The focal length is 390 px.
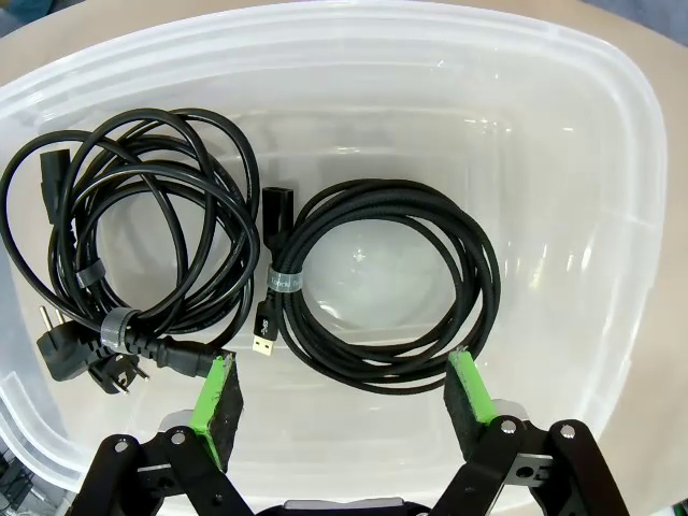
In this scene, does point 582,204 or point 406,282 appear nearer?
point 582,204

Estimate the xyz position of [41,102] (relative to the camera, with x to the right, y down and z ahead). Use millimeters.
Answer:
(-118, -64, 111)

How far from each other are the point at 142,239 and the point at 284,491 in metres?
0.257

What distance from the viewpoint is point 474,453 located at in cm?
8.8

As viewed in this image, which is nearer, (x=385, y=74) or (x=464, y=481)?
(x=464, y=481)

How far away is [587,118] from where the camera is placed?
0.599 ft

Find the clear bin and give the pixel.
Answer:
(602,141)

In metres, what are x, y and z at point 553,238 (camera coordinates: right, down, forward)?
(0.117, -0.015, 0.195)

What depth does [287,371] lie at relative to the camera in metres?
0.268

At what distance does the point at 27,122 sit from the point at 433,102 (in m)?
0.200

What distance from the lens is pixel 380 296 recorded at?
0.240 metres

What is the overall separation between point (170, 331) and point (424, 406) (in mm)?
190

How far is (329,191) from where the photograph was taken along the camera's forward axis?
20.3 cm

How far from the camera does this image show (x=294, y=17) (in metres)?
0.097

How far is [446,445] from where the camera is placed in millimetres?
296

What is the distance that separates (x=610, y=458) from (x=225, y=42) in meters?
0.480

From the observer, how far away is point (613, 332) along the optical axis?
0.428 feet

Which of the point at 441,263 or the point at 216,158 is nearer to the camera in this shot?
the point at 216,158
